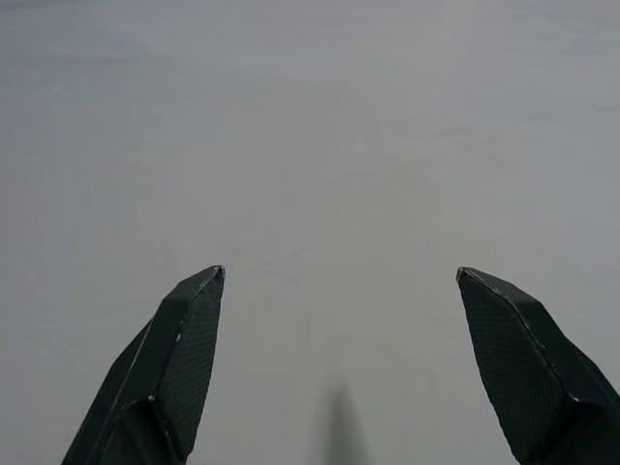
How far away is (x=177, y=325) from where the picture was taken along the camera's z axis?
75mm

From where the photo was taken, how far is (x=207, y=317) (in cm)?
9.1

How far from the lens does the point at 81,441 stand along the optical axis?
5.8 cm

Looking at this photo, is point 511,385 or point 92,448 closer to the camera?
point 92,448

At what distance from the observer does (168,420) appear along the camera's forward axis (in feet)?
0.222

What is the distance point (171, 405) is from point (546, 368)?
0.218 feet

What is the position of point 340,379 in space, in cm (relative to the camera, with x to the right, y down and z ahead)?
(1.3, 6.6, 17.2)

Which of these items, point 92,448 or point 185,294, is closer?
point 92,448

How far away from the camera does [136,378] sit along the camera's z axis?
0.066 metres

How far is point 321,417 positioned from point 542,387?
11.2 centimetres

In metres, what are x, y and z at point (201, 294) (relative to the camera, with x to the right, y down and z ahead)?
(-0.024, 0.015, 0.087)

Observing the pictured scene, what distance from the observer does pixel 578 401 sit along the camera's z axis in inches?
2.45

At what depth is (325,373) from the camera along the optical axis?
173mm

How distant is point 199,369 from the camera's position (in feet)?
0.272

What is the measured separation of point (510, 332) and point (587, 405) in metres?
0.020

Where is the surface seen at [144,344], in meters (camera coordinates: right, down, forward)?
(-0.030, 0.021, 0.071)

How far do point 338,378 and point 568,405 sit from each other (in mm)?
118

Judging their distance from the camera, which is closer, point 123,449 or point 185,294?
point 123,449

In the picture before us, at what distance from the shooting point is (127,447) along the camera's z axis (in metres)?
0.061

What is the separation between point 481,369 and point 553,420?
0.088 feet
